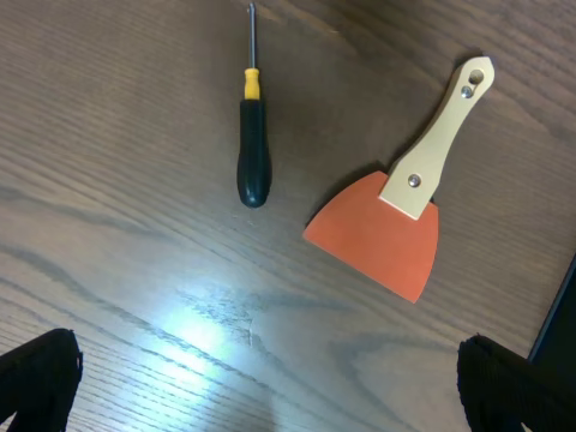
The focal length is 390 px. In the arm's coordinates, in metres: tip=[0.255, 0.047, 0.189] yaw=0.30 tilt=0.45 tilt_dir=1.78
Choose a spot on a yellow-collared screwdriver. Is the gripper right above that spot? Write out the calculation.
Yellow-collared screwdriver: at (253, 166)
Going straight down, the gripper lands at: (258, 259)
Gap right in the picture ≈ -0.004 m
Gap up in the picture ≈ 0.068 m
Picture right, in the arm's axes = (cos(yaw), sin(yaw)) = (cos(0.30), sin(0.30)) = (0.955, 0.296)
Picture up, in the arm's axes = (-sin(yaw), cos(yaw)) = (-0.296, 0.955)
Move = gap right · picture right + gap up · picture up = -0.004 · (0.955, 0.296) + 0.068 · (-0.296, 0.955) = (-0.024, 0.064) m
New position = tip + move = (0.255, 0.047) + (-0.024, 0.064) = (0.231, 0.111) m
Length of the move = √((-0.024)² + 0.064²) = 0.068 m
Lined up (within 0.02 m)? 0.068 ≥ 0.02, so no
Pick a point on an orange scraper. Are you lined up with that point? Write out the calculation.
Orange scraper: at (373, 227)
Going straight down, the gripper lands at: (258, 259)
Gap right in the picture ≈ 0.083 m
Gap up in the picture ≈ 0.026 m
Picture right, in the arm's axes = (cos(yaw), sin(yaw)) = (cos(0.30), sin(0.30)) = (0.955, 0.296)
Picture up, in the arm's axes = (-sin(yaw), cos(yaw)) = (-0.296, 0.955)
Move = gap right · picture right + gap up · picture up = 0.083 · (0.955, 0.296) + 0.026 · (-0.296, 0.955) = (0.072, 0.049) m
New position = tip + move = (0.255, 0.047) + (0.072, 0.049) = (0.327, 0.096) m
Length of the move = √(0.072² + 0.049²) = 0.087 m
Lined up (within 0.02 m)? 0.087 ≥ 0.02, so no
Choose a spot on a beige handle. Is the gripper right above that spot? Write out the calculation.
Beige handle: at (408, 190)
Going straight down, the gripper lands at: (258, 259)
Gap right in the picture ≈ 0.107 m
Gap up in the picture ≈ 0.053 m
Picture right, in the arm's axes = (cos(yaw), sin(yaw)) = (cos(0.30), sin(0.30)) = (0.955, 0.296)
Picture up, in the arm's axes = (-sin(yaw), cos(yaw)) = (-0.296, 0.955)
Move = gap right · picture right + gap up · picture up = 0.107 · (0.955, 0.296) + 0.053 · (-0.296, 0.955) = (0.086, 0.082) m
New position = tip + move = (0.255, 0.047) + (0.086, 0.082) = (0.341, 0.129) m
Length of the move = √(0.086² + 0.082²) = 0.119 m
Lined up (within 0.02 m)? 0.119 ≥ 0.02, so no
